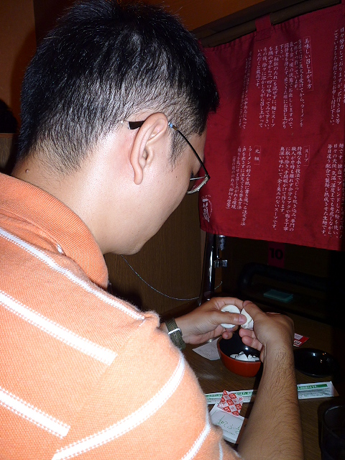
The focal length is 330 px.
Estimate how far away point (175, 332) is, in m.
0.60
